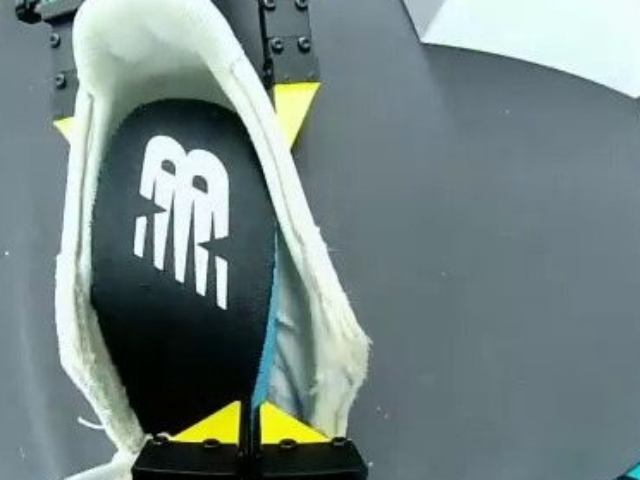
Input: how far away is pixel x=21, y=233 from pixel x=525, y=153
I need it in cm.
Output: 33.3
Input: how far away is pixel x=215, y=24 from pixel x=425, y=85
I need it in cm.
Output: 16.2
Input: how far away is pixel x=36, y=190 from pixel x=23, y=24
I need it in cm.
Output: 16.9
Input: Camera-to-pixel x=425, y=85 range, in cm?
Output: 21.5
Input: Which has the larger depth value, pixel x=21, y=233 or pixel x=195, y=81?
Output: pixel x=21, y=233
